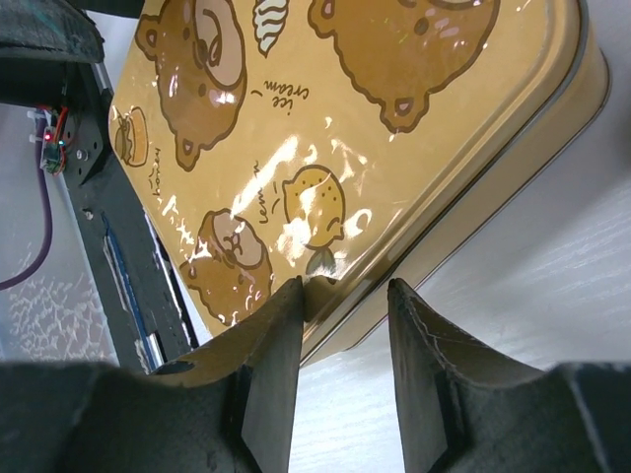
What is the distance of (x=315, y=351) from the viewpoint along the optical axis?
157mm

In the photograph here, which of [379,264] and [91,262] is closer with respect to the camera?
[379,264]

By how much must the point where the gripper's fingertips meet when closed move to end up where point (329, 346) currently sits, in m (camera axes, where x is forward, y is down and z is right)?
(0.013, 0.025, -0.005)

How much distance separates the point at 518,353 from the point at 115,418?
16.1 centimetres

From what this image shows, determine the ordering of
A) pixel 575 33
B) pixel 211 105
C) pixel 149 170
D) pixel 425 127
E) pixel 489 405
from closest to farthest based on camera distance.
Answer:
1. pixel 489 405
2. pixel 575 33
3. pixel 425 127
4. pixel 211 105
5. pixel 149 170

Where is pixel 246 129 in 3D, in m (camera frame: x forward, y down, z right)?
(0.166, -0.041, -0.026)

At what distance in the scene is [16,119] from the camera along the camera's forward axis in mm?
531

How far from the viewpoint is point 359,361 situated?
8.46 inches

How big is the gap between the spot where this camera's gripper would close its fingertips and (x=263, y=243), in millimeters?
35

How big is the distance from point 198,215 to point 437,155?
11.8 centimetres

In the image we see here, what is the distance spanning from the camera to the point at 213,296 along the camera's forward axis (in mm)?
185

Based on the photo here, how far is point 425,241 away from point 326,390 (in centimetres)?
13.4

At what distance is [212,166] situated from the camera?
0.602 feet

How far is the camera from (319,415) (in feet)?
0.776

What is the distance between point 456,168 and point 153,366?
0.323m

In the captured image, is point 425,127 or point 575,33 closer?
point 575,33

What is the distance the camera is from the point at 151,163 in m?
0.221

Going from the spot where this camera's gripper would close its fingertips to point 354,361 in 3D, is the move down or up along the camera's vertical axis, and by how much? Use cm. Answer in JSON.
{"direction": "down", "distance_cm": 4.7}

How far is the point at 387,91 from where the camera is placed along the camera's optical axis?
0.119 meters

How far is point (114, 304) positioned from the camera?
1.273 ft

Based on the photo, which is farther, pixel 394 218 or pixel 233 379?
pixel 394 218

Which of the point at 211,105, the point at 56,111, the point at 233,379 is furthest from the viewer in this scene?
the point at 56,111

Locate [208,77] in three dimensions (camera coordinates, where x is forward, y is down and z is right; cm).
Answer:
(18.2, -6.6, -4.4)

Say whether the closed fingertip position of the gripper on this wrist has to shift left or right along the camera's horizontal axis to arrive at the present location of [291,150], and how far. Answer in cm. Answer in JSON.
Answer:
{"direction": "left", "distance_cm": 1.9}

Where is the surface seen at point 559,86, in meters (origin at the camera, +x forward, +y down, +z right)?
(0.094, -0.035, 0.057)

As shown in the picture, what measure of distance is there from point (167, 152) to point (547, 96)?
0.169 meters

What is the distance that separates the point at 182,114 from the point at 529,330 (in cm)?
17.4
